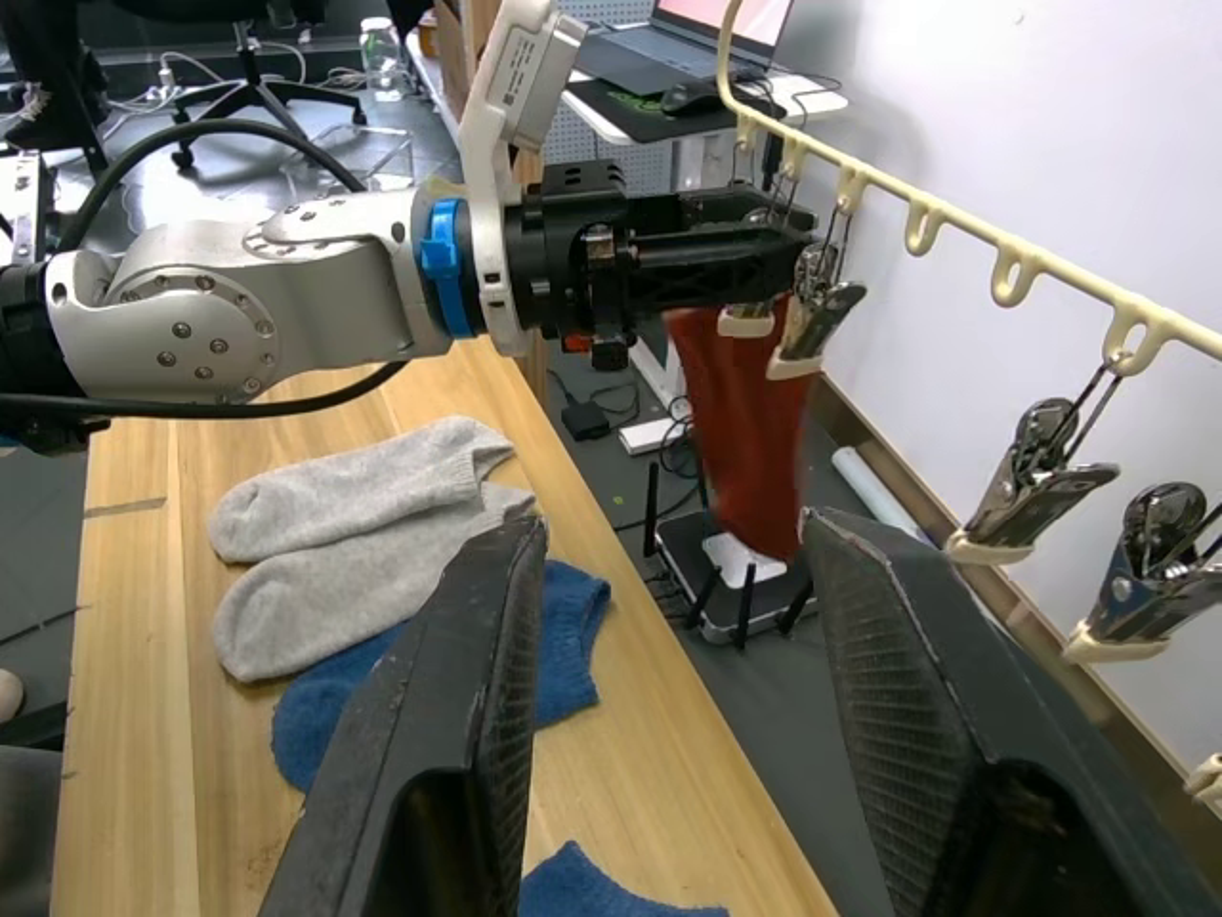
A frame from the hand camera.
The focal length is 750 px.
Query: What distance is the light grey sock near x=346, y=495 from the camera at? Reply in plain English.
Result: The light grey sock near x=346, y=495 appears at a camera distance of 47.4 centimeters.
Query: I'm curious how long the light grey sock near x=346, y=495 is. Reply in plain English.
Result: The longest visible dimension of the light grey sock near x=346, y=495 is 19.1 centimeters.
